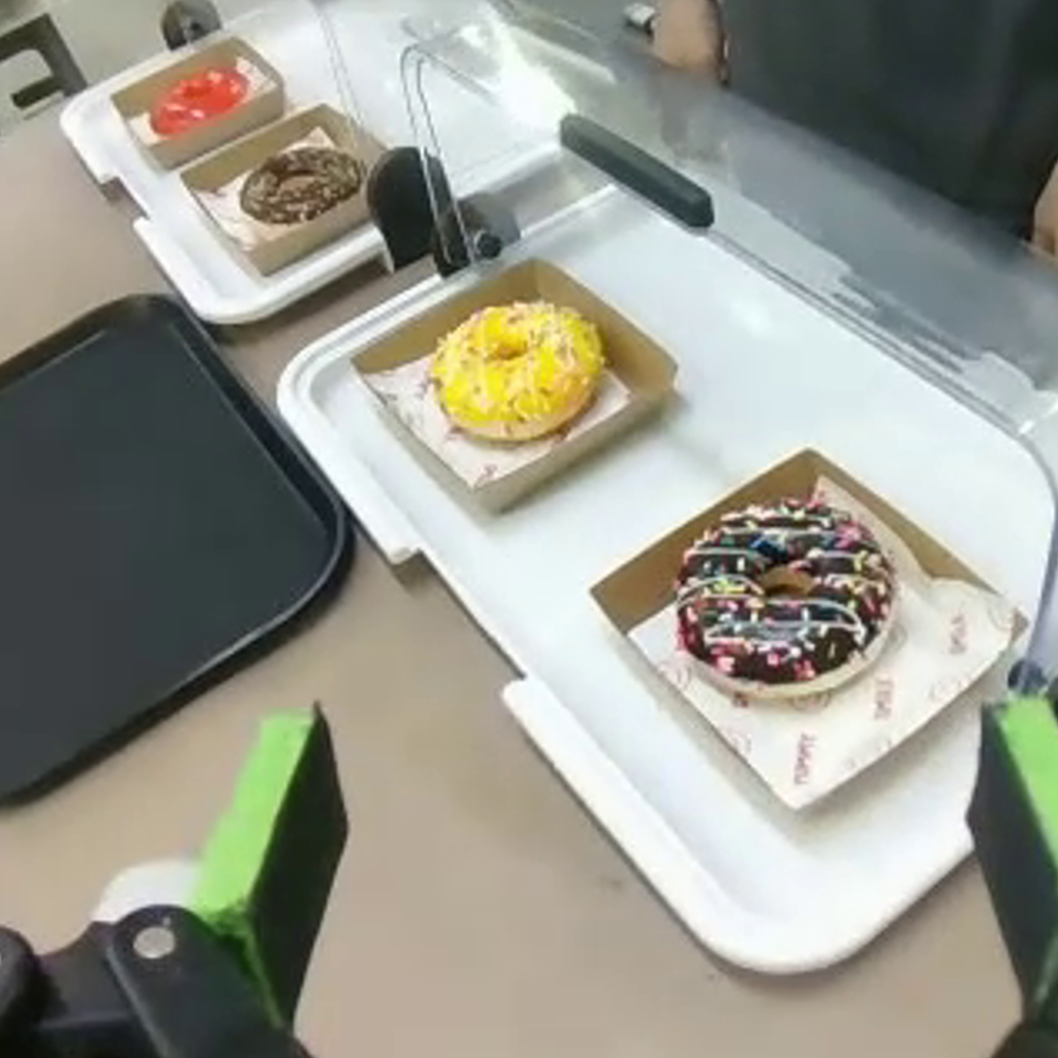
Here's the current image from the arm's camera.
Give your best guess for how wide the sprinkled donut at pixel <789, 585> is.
~3.6 in

